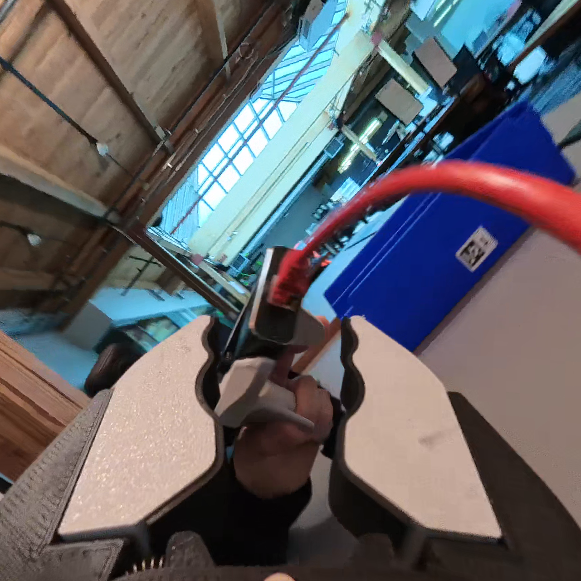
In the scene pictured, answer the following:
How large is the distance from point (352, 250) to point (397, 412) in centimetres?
159.1

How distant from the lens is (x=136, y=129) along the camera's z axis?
4.812m

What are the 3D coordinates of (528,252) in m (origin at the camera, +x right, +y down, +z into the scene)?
(0.242, -0.033, 0.392)

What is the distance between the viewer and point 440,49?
2.962 m

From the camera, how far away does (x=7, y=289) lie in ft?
13.057

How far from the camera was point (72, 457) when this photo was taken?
0.068m

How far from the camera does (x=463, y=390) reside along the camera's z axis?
298 millimetres

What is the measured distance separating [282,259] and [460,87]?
3.929 m

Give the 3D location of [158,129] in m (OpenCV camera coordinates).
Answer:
(-1.602, -1.865, 4.679)

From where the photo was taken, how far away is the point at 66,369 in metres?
4.441

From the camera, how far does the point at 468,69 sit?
11.436ft

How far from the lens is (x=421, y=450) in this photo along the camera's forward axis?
0.238 ft

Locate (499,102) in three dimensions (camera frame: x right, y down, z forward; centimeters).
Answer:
(181.6, -158.6, 354.4)

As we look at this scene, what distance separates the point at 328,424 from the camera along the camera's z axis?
257 millimetres
